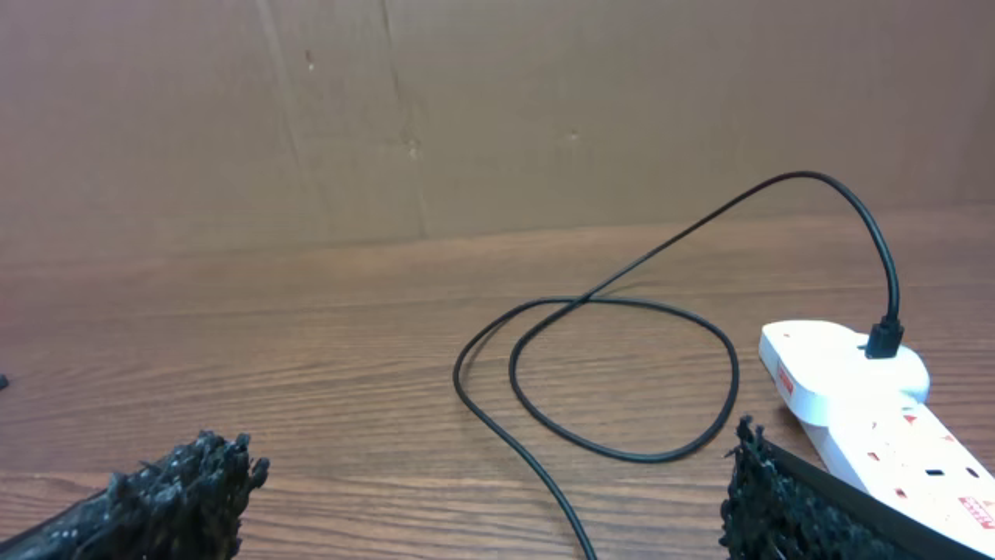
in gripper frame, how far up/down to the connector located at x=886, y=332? 6.8 centimeters down
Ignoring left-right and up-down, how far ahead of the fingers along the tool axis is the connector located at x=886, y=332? roughly 16.3 centimeters
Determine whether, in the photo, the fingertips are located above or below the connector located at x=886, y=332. below
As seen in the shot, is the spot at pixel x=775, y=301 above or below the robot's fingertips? above
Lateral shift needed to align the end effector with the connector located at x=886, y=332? 21.2 centimeters to the right
